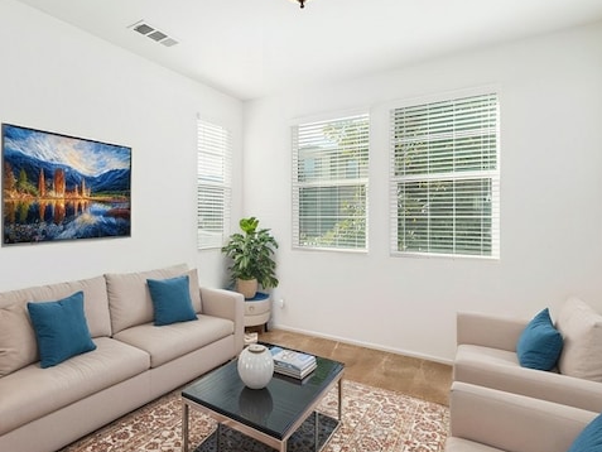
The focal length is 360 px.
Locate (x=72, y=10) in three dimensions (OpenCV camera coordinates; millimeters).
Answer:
(-1750, -1648, 2557)

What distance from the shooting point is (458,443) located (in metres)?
1.72

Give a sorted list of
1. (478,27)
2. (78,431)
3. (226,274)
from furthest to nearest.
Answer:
(226,274)
(478,27)
(78,431)

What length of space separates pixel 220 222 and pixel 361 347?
2.19m

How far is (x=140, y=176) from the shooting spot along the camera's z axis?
343cm

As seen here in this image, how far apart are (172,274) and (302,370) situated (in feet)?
5.86

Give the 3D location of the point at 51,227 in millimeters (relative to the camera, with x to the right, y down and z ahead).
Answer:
(-1981, 15, 2677)

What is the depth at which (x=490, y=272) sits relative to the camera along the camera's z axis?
354cm

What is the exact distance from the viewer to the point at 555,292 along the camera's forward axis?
3332 millimetres

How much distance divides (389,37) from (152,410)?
3.55 meters

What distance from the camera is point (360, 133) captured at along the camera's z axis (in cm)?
412

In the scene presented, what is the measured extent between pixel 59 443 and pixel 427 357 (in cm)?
318

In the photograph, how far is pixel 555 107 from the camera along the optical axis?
3.27m

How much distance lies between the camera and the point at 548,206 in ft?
10.9

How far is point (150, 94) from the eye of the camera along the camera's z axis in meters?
3.50

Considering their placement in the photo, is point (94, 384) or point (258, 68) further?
point (258, 68)

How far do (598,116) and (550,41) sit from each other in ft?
2.46

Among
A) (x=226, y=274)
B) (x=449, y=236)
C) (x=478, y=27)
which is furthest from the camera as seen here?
(x=226, y=274)

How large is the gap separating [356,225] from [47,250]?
301 cm

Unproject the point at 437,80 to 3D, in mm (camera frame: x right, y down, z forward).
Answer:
(1317, -1438, 3696)

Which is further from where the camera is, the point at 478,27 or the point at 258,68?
the point at 258,68

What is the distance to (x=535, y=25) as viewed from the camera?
3138 millimetres

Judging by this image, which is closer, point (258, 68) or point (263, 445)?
point (263, 445)
